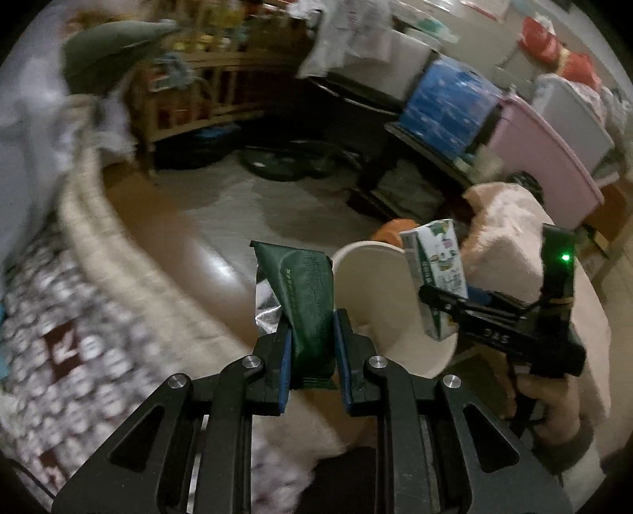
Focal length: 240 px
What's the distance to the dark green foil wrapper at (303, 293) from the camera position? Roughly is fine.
From the lens, the dark green foil wrapper at (303, 293) is about 11 centimeters away.

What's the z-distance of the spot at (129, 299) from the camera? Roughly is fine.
The z-distance from the camera to the spot at (129, 299) is 15 centimeters.

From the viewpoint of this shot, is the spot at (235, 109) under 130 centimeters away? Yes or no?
yes

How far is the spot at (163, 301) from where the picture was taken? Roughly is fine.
The range from the camera to the spot at (163, 301) is 16 centimeters.

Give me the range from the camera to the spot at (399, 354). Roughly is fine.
The camera sees the spot at (399, 354) at a depth of 49 centimeters.

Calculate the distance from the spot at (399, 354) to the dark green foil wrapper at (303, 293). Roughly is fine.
The dark green foil wrapper at (303, 293) lies at a distance from the spot at (399, 354) of about 47 centimeters.

